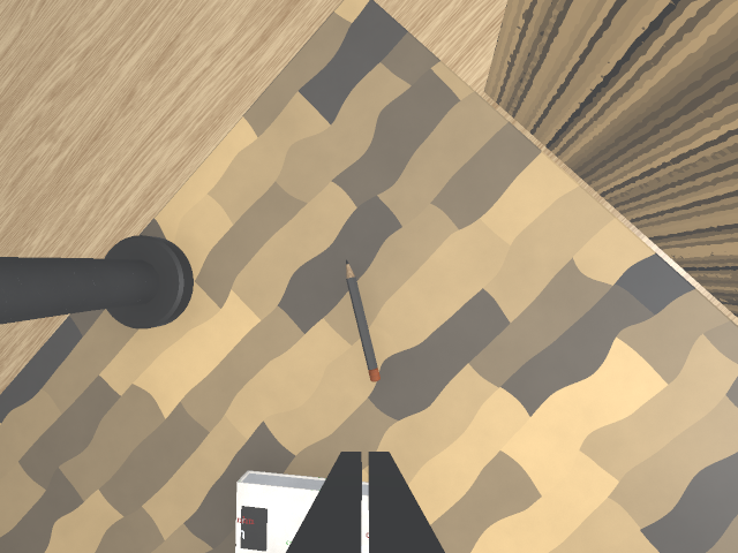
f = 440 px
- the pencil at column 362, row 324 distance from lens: 0.399 m
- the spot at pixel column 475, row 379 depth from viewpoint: 0.393 m
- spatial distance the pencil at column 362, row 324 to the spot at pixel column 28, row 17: 1.685 m
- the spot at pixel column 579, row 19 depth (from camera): 0.682 m
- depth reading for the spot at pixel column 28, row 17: 1.388 m
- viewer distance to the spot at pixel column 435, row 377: 0.399 m
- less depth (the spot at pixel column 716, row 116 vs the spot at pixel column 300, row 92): The spot at pixel column 300, row 92
